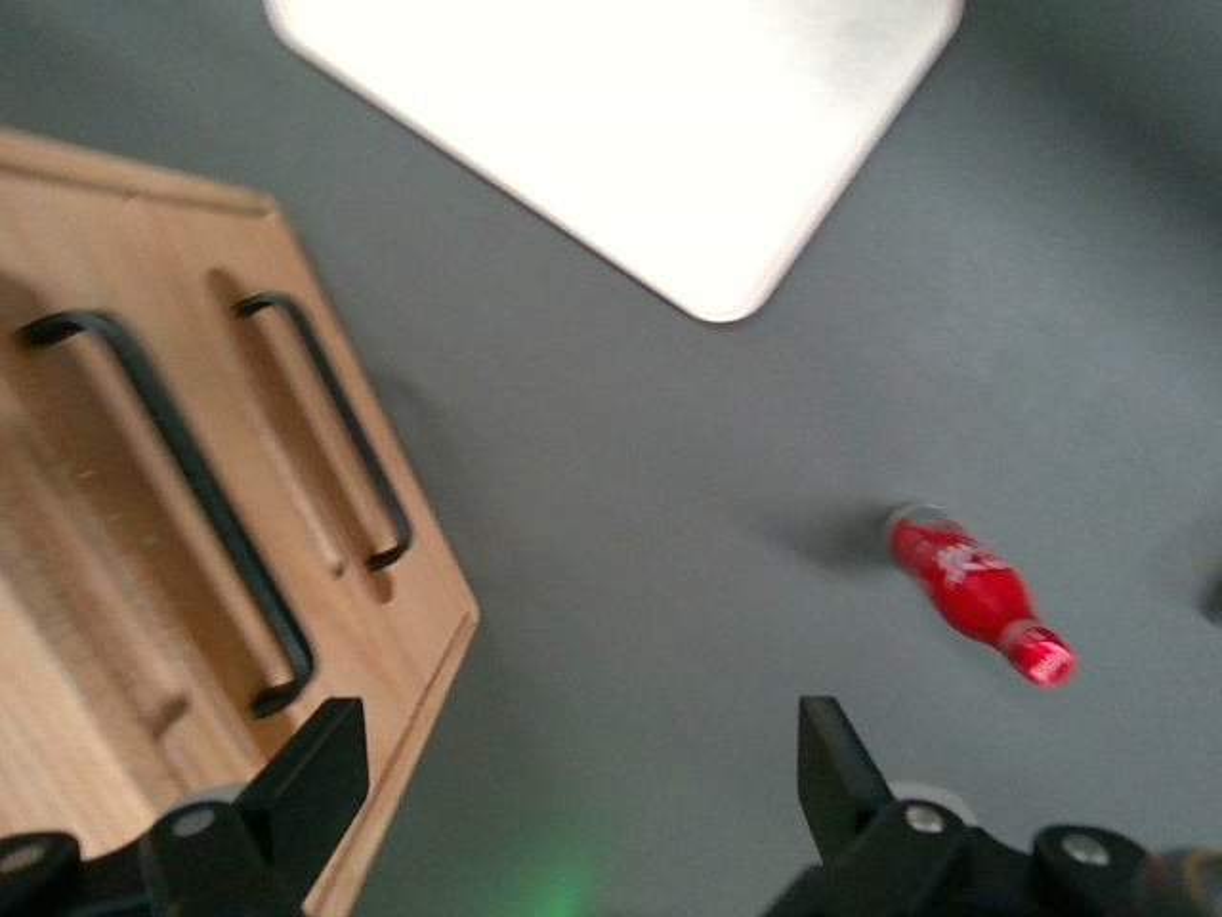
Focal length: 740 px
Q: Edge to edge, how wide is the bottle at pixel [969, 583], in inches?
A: 2.0in
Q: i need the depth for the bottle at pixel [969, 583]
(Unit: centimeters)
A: 44.7cm
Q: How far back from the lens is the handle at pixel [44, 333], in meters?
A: 0.262m
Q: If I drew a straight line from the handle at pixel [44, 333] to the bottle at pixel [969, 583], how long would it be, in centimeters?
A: 47.5cm
